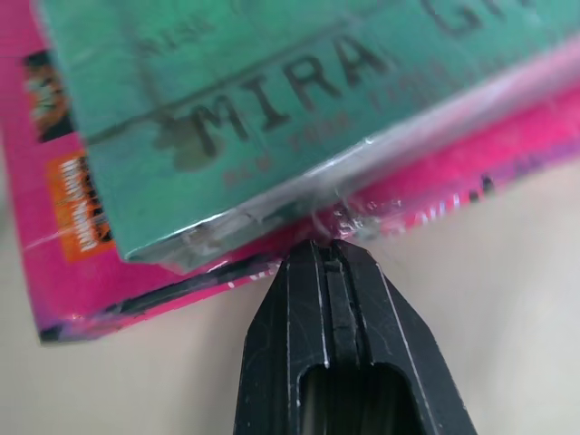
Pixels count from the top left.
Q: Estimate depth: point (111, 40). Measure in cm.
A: About 9.9 centimeters.
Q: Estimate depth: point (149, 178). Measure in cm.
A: About 8.2 centimeters.
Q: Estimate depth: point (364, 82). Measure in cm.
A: About 7.9 centimeters.
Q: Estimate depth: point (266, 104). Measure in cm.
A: About 8.3 centimeters.
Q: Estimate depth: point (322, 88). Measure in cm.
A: About 8.1 centimeters.
